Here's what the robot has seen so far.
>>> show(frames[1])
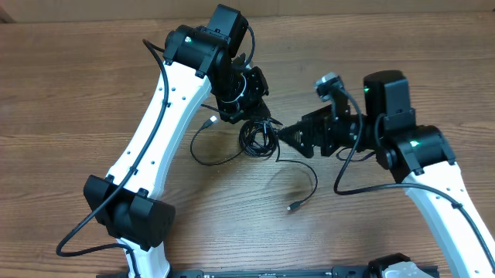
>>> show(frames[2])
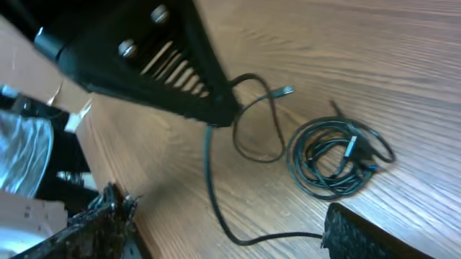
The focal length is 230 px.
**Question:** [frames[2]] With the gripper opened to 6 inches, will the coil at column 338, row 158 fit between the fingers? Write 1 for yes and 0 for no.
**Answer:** 1

